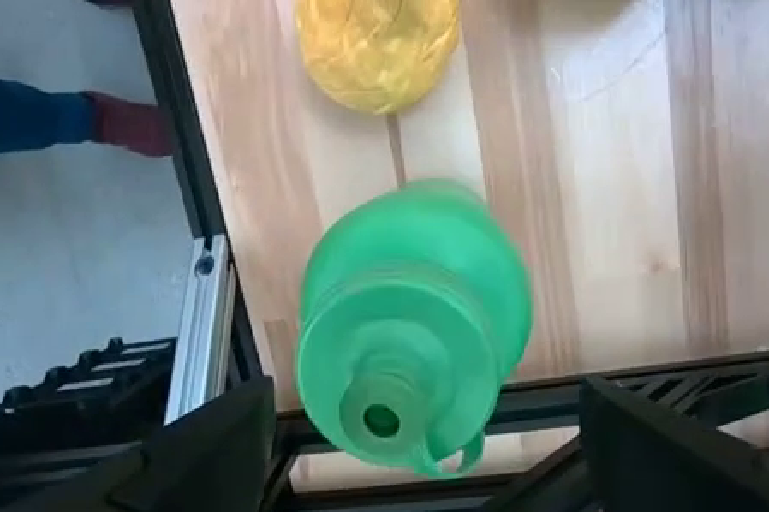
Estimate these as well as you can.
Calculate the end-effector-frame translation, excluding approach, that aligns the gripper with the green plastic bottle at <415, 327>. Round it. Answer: 0 cm to the left and 1 cm up.
